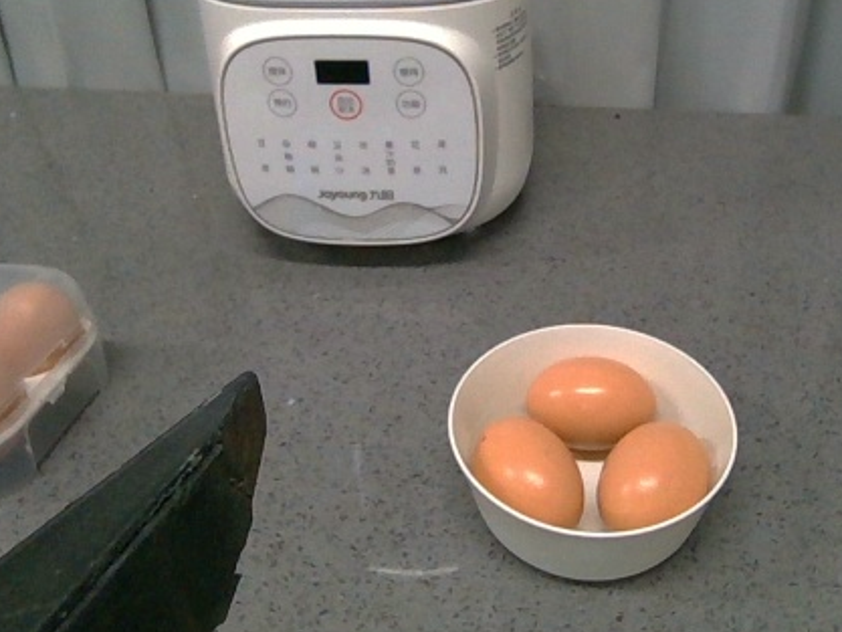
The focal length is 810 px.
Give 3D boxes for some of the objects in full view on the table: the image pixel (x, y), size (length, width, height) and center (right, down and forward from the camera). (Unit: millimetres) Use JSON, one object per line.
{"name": "white bowl", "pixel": [495, 386], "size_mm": [115, 111, 47], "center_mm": [71, 60, 352]}

